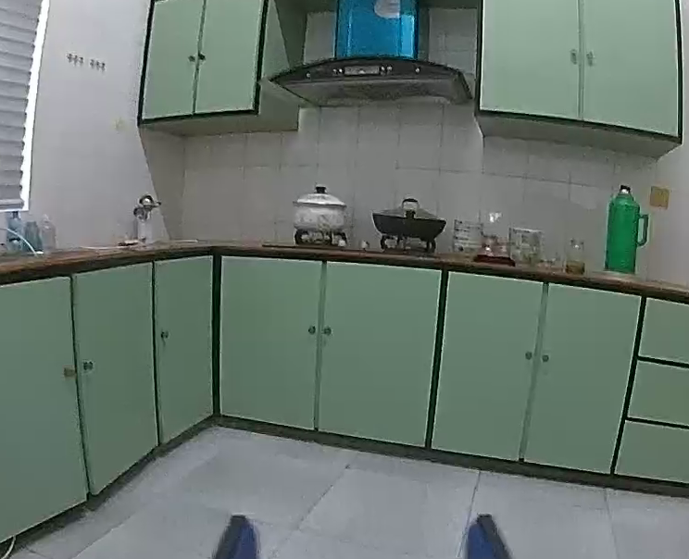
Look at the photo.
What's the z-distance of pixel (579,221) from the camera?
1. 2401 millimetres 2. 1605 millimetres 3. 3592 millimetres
1
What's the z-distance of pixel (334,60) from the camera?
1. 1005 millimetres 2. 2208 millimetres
2
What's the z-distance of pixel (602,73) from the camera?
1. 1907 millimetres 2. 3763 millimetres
1
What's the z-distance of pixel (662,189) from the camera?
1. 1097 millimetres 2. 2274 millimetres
2
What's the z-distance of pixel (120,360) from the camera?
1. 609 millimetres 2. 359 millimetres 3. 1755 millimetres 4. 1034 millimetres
3
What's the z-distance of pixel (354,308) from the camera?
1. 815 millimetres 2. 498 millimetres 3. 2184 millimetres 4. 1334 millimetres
3
